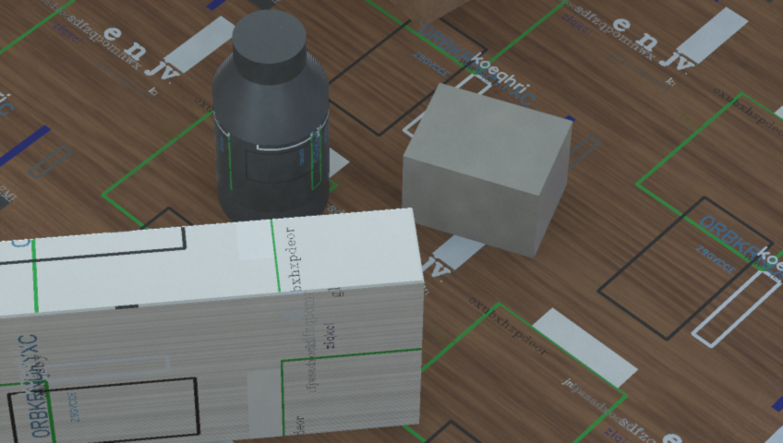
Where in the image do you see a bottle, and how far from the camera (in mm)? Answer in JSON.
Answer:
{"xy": [271, 122], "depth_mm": 1151}

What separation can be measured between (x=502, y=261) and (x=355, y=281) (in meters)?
0.141

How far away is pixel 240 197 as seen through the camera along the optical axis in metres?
1.190

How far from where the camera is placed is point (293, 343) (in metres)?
1.090

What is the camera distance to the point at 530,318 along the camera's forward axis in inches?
46.35

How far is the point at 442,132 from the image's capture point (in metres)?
1.187

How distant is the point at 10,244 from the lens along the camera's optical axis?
1.079 m

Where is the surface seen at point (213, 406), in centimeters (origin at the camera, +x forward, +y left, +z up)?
(111.6, 7.0, -7.3)

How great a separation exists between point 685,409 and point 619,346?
0.041m

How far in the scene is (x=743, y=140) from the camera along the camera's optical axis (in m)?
1.241

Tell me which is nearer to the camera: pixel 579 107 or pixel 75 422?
pixel 75 422

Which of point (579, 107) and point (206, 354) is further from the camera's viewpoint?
point (579, 107)

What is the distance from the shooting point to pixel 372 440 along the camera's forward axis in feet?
3.730

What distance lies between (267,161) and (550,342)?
13.9cm

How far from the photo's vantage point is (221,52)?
1271 millimetres

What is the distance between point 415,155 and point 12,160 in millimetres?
181

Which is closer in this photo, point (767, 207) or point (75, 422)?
point (75, 422)

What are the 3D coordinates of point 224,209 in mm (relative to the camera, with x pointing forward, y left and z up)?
(1209, 71, 5)
